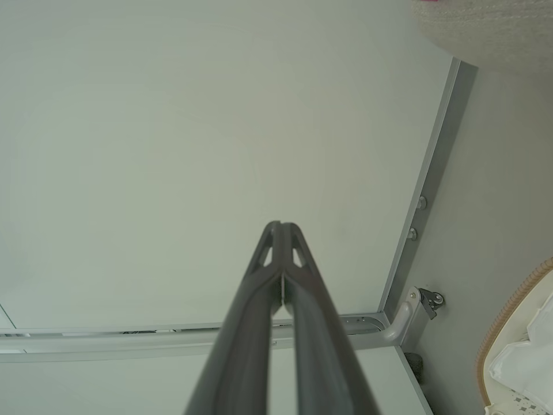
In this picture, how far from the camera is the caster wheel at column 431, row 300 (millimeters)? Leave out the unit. 712
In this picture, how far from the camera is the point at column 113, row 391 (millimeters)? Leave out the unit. 665
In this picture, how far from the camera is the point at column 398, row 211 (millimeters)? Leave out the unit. 745
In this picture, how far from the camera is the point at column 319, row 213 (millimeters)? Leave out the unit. 729
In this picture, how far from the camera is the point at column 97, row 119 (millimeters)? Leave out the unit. 556
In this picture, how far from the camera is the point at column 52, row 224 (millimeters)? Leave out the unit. 658
